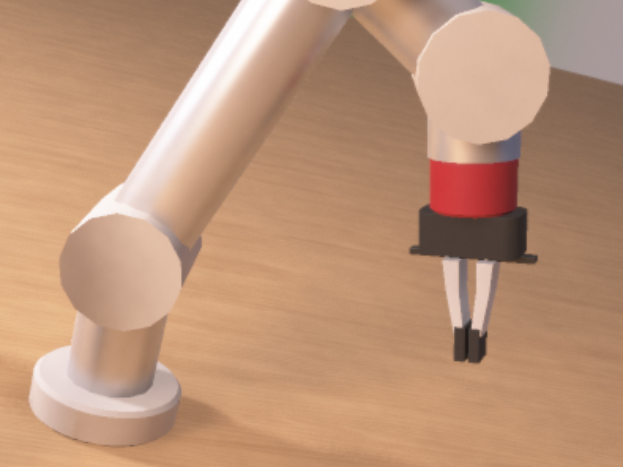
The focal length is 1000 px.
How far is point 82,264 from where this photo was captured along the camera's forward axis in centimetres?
80.0

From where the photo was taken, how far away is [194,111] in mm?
782

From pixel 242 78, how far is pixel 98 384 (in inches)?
11.40

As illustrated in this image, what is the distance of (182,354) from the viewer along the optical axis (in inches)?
41.12

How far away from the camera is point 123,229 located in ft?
2.591

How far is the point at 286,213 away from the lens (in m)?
1.618

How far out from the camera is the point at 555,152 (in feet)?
9.362

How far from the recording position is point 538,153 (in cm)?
275.6

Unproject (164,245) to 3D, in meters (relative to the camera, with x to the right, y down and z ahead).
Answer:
(-0.116, 0.010, 0.792)

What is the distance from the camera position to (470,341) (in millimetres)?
849

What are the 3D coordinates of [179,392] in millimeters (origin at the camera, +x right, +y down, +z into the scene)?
(-119, 143, 894)

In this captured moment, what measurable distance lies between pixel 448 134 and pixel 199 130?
0.192 metres

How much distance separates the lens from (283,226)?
1.551 m

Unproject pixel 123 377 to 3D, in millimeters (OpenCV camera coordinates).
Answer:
(-160, 123, 850)
